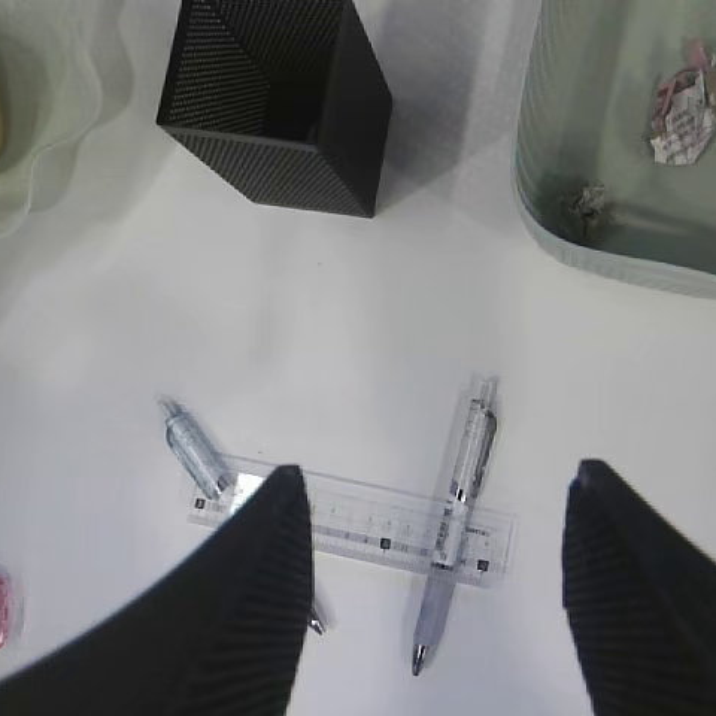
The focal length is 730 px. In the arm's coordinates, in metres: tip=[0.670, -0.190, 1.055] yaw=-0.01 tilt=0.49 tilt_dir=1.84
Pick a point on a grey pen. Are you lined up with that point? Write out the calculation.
Grey pen: at (478, 436)
Going straight down, the gripper lands at: (495, 399)
Offset right in the image ~ -0.009 m
Offset up in the image ~ -0.018 m
Image right, in the arm's axes = (cos(yaw), sin(yaw)) = (cos(-0.01), sin(-0.01)) = (1.000, -0.010)
Image up, in the arm's axes = (-sin(yaw), cos(yaw)) = (0.010, 1.000)
Move = offset right * image right + offset up * image up = -0.009 * (1.000, -0.010) + (-0.018) * (0.010, 1.000) = (-0.009, -0.018) m
Target = tip + move = (0.670, -0.190) + (-0.009, -0.018) = (0.661, -0.208) m
Distance to move = sqrt((-0.009)**2 + (-0.018)**2) = 0.02012 m
Lined up (within 0.02 m)? 0.02012 >= 0.02, so no
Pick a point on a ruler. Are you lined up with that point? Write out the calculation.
Ruler: at (369, 522)
Going straight down, the gripper lands at: (495, 399)
Offset right in the image ~ -0.065 m
Offset up in the image ~ -0.063 m
Image right, in the arm's axes = (cos(yaw), sin(yaw)) = (cos(-0.01), sin(-0.01)) = (1.000, -0.010)
Image up, in the arm's axes = (-sin(yaw), cos(yaw)) = (0.010, 1.000)
Move = offset right * image right + offset up * image up = -0.065 * (1.000, -0.010) + (-0.063) * (0.010, 1.000) = (-0.066, -0.062) m
Target = tip + move = (0.670, -0.190) + (-0.066, -0.062) = (0.604, -0.252) m
Distance to move = sqrt((-0.066)**2 + (-0.062)**2) = 0.091 m
Lined up (within 0.02 m)? 0.091 >= 0.02, so no
